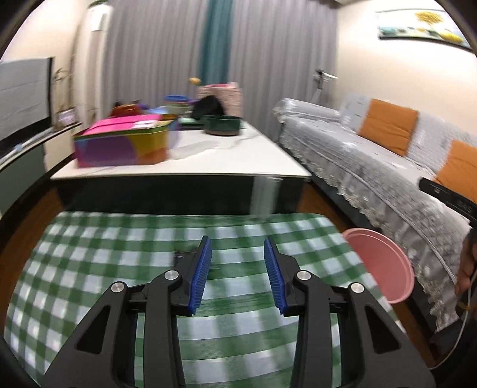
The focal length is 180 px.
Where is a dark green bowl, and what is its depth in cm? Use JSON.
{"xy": [216, 124], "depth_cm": 57.0}
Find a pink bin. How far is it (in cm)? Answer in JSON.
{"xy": [385, 260], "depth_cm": 38.8}
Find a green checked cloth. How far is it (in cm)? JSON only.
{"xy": [237, 341], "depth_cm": 17.0}
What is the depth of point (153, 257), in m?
0.266
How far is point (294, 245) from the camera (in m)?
0.325
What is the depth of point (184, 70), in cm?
164.1
